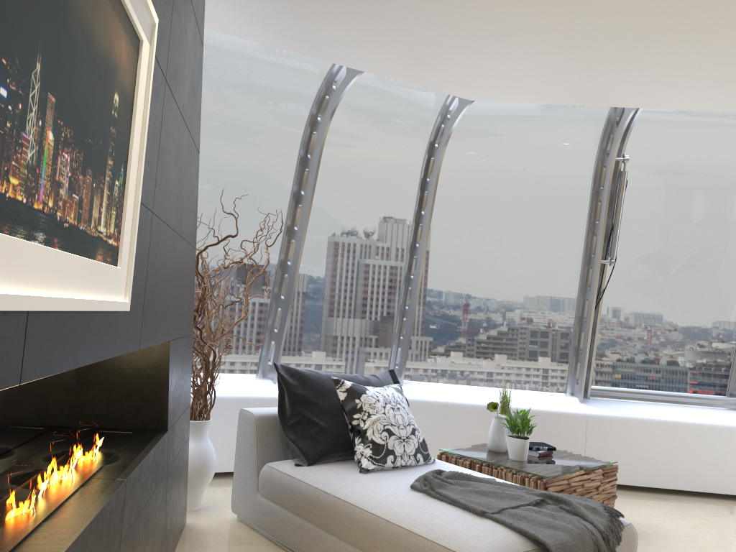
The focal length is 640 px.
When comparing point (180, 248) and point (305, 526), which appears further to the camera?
point (305, 526)

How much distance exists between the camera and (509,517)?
2.88 m

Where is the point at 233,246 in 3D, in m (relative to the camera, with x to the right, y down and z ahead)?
(-1.09, -0.24, 5.17)

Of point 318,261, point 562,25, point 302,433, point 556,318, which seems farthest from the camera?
point 556,318

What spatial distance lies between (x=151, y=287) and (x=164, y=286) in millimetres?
269

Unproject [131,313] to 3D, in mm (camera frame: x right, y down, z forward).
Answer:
(-682, 107, 1835)

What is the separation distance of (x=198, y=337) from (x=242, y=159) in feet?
5.42

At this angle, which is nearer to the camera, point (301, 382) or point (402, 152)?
point (301, 382)

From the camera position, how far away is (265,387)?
5.24m

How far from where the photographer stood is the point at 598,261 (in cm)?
546

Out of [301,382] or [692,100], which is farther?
[692,100]

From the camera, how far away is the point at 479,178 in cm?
571

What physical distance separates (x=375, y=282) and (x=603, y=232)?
2017 mm

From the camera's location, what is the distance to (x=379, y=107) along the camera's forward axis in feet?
17.2

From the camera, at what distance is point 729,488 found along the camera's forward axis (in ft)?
17.7

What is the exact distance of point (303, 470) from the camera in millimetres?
3580

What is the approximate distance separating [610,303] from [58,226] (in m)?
5.47

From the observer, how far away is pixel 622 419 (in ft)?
18.1

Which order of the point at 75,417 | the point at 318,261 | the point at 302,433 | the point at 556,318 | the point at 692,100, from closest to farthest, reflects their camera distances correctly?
the point at 75,417
the point at 302,433
the point at 692,100
the point at 318,261
the point at 556,318

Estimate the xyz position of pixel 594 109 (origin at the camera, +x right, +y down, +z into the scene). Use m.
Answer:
(1.86, -1.37, 5.24)

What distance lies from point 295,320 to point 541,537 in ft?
10.8

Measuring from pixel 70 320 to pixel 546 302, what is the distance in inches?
202

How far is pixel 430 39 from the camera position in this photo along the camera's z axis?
359cm
